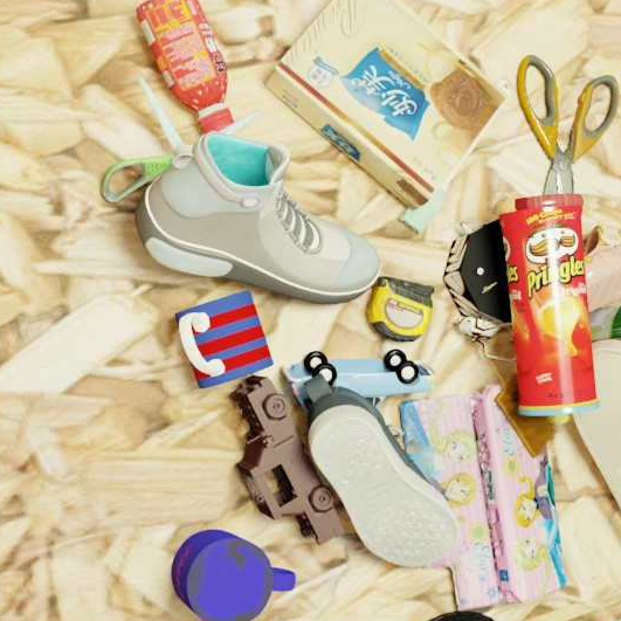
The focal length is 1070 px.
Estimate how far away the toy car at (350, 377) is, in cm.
107.9
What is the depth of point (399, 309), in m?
1.095
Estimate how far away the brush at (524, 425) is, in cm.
111.4
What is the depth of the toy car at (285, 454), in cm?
103.7
